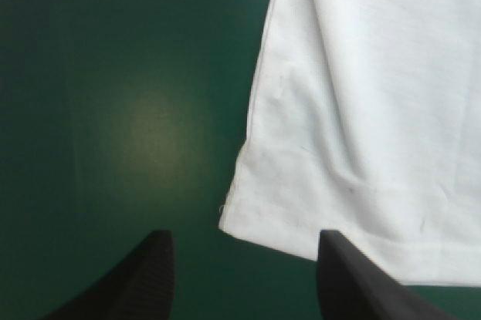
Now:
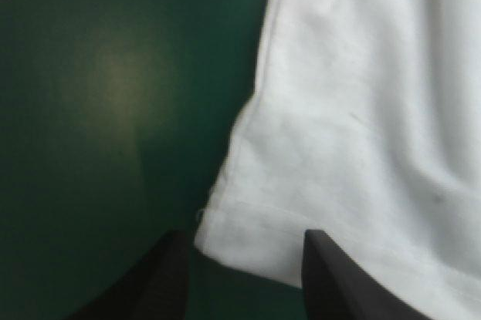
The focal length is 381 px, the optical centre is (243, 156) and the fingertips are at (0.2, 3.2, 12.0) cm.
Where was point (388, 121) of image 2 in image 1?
[320, 149]
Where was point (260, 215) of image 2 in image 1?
[255, 207]
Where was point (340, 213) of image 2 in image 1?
[301, 203]
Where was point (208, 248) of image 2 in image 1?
[226, 228]
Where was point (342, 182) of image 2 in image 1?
[300, 185]
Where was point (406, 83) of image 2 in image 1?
[325, 129]
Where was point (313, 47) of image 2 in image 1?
[274, 114]
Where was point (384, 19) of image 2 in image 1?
[309, 98]
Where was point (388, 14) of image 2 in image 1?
[310, 96]
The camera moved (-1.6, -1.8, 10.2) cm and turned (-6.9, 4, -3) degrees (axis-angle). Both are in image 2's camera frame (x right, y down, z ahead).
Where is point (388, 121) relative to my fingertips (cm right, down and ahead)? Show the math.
Same point in image 1: (320, 149)
Lens distortion: small
Corrected for the turn = (320, 149) rotated by (6.9, -4, 3) degrees = (295, 106)
Parallax in x = 295 − 388 = -93 px
Pixels from centre = 295 − 243 = 52 px
Depth = (focal length × move right − pixels from centre × move ahead) ÷ parallax = (381 × (-1.6) − 52 × 10.2) ÷ (-93) = (-609.6 − 530.4) ÷ (-93) = -1140 ÷ (-93) = 12.3 cm
Right of the camera = (x − centre x) × depth ÷ focal length = (388 − 243) × 12.3 ÷ 381 = 4.7 cm
Down from the camera = (y − centre y) × depth ÷ focal length = (121 − 156) × 12.3 ÷ 381 = -1.1 cm
Offset = (right, down, depth) − fingertips = (4.7, -1.1, 12.3) − (0.2, 3.2, 12.0) = (4.5, -4.3, 0.3) cm
Between the fingers? no
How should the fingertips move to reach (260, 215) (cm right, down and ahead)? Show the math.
Same point in image 1: (255, 207)
Lens distortion: small
Corrected for the turn = (255, 207) rotated by (6.9, -4, 3) degrees = (227, 161)
Parallax in y = 161 − 215 = -54 px
Pixels from centre = 161 − 156 = 5 px
Depth = (focal length × move down − pixels from centre × move ahead) ÷ parallax = (381 × (-1.8) − 5 × 10.2) ÷ (-54) = (-685.8 − 51) ÷ (-54) = -736.8 ÷ (-54) = 13.6 cm
Right of the camera = (x − centre x) × depth ÷ focal length = (260 − 243) × 13.6 ÷ 381 = 0.6 cm
Down from the camera = (y − centre y) × depth ÷ focal length = (215 − 156) × 13.6 ÷ 381 = 2.1 cm
Offset = (right, down, depth) − fingertips = (0.6, 2.1, 13.6) − (0.2, 3.2, 12.0) = (0.4, -1.1, 1.6) cm
Between the fingers? no
